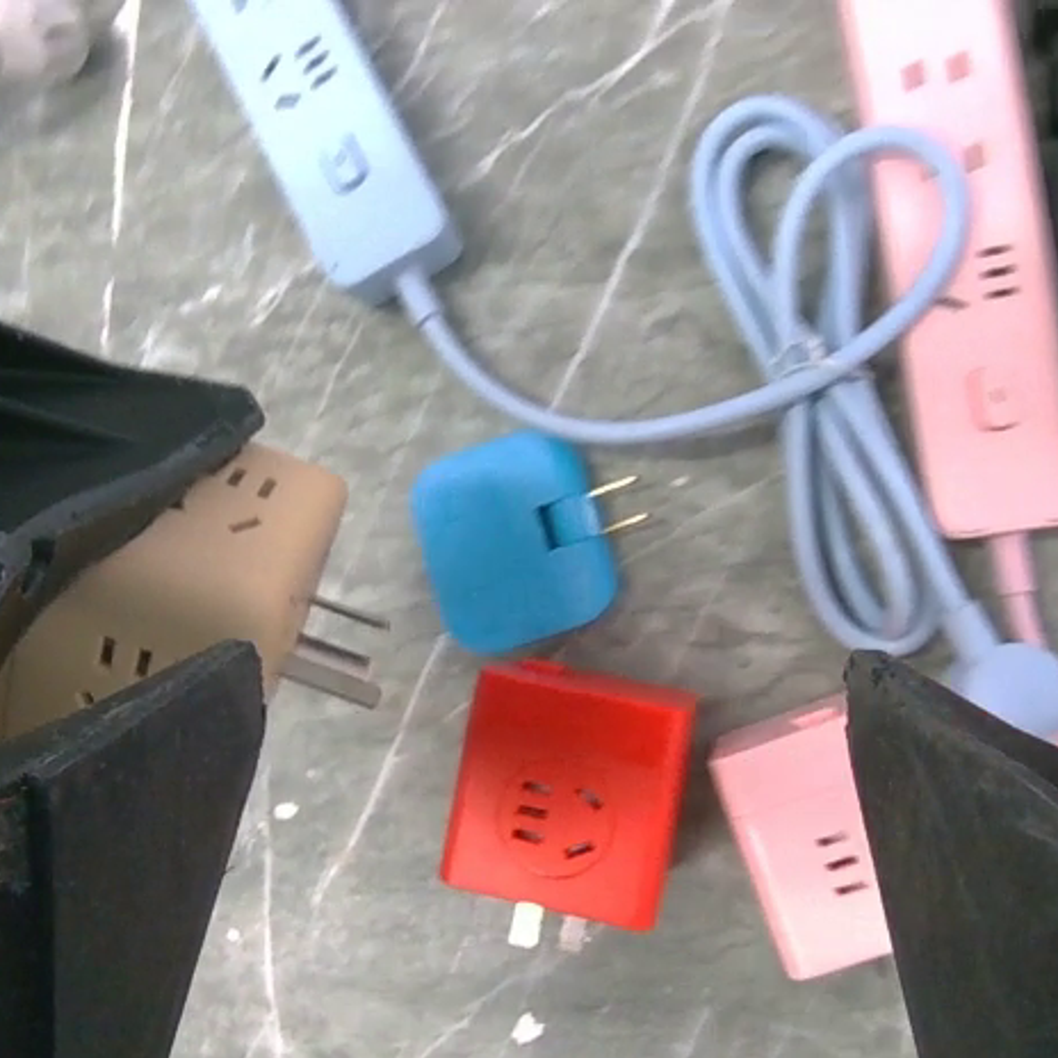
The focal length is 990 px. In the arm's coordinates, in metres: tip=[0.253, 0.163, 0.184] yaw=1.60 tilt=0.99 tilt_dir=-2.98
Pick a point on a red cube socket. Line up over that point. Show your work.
Red cube socket: at (578, 735)
Spot straight below the gripper: (676, 656)
Offset right in the picture ≈ -0.019 m
Offset up in the picture ≈ -0.020 m
Picture right, in the arm's axes = (cos(yaw), sin(yaw)) = (cos(1.60), sin(1.60)) = (-0.029, 1.000)
Picture up, in the arm's axes = (-sin(yaw), cos(yaw)) = (-1.000, -0.029)
Move = offset right × picture right + offset up × picture up = -0.019 × (-0.029, 1.000) + (-0.020) × (-1.000, -0.029) = (0.021, -0.018) m
New position = tip + move = (0.253, 0.163) + (0.021, -0.018) = (0.274, 0.145) m
Distance to move = √(0.021² + (-0.018)²) = 0.028 m
Lined up already (within 0.02 m)? 0.028 ≥ 0.02, so no
